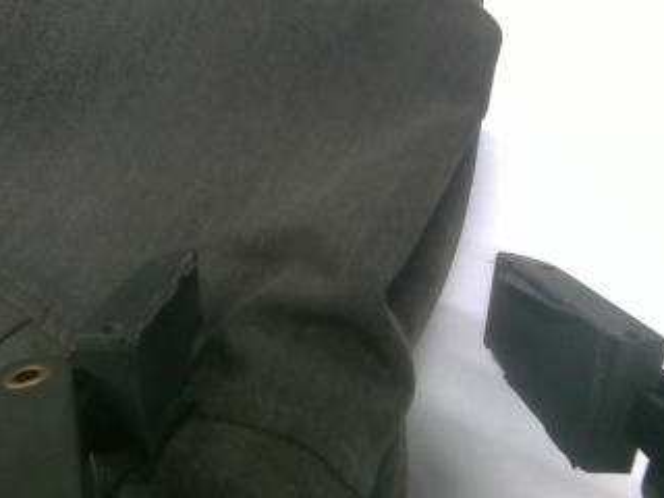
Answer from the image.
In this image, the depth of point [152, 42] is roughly 0.12 metres.
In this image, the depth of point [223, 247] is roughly 0.11 metres.
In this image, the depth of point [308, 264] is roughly 0.09 metres.
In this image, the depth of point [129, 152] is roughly 0.12 metres.
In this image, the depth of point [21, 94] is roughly 0.12 metres.
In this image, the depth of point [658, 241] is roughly 0.14 metres.
